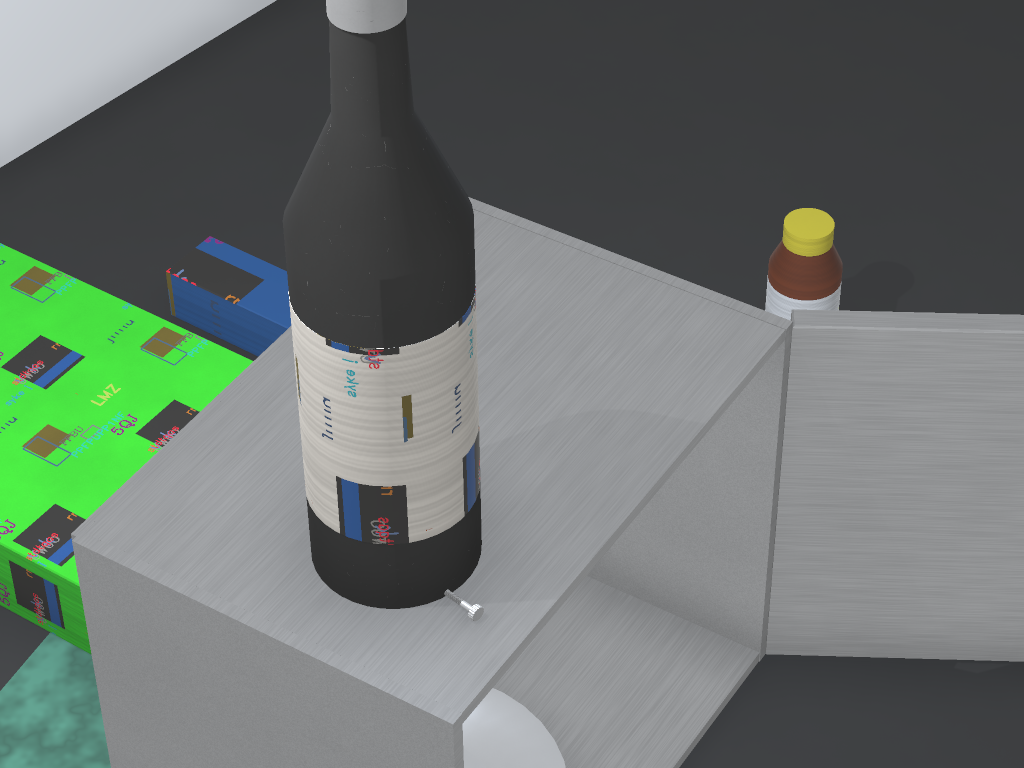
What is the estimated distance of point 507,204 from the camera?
1.737 meters

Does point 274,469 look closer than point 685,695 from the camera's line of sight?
Yes

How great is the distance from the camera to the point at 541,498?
1187 mm

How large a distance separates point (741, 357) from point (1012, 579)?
0.231 metres

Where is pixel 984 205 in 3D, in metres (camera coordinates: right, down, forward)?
(0.312, -0.118, 1.731)

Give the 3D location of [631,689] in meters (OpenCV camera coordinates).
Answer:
(0.064, 0.164, 1.409)

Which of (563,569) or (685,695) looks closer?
(563,569)

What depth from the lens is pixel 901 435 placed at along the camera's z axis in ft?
4.328

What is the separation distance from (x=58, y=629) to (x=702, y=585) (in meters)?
0.355

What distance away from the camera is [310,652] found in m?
1.118

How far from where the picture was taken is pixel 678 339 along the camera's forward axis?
49.93 inches

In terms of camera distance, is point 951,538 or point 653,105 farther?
point 653,105

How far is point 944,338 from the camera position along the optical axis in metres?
1.275

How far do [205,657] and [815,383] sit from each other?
0.339 m

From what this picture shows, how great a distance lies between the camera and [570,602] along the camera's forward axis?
4.780 ft

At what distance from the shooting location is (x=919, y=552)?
1374 mm

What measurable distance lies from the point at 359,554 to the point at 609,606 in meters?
0.360

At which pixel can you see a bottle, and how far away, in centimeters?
(384, 331), 103.1 centimeters
